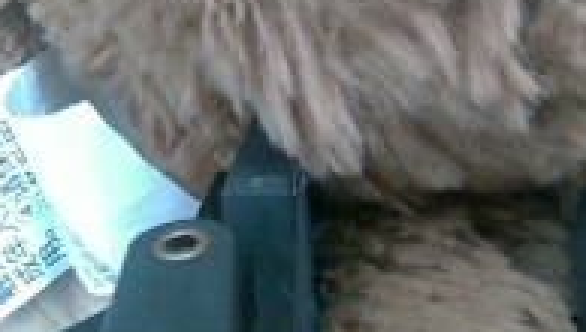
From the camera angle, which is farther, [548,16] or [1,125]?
[1,125]

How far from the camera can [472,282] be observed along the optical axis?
0.08m

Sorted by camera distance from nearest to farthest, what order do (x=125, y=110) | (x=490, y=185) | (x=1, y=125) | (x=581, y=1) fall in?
(x=581, y=1), (x=490, y=185), (x=125, y=110), (x=1, y=125)

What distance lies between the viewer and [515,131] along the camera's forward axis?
0.07 meters

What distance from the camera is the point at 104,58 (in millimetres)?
95

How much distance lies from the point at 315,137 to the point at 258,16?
0.048ft

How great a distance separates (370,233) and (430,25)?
33 millimetres

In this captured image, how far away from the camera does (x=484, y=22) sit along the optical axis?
6.1 cm

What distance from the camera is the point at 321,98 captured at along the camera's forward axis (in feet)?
0.23

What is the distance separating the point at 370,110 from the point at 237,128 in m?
0.02

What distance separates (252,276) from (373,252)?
0.70 inches

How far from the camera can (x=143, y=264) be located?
0.225ft

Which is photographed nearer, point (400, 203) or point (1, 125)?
point (400, 203)

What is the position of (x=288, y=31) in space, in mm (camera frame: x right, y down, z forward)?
(0, -14, 69)

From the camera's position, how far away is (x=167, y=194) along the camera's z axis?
0.11 metres

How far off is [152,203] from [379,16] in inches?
2.25

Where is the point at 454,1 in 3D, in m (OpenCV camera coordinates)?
(0.016, -0.016, 0.062)

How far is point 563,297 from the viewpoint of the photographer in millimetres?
81

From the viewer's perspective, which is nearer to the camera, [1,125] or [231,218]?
[231,218]

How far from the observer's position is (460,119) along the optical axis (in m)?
0.08

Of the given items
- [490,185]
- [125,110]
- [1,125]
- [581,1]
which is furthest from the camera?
[1,125]

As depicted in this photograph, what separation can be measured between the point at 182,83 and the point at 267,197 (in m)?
0.02

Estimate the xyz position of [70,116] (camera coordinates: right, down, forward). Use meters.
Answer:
(-0.042, -0.010, 0.131)
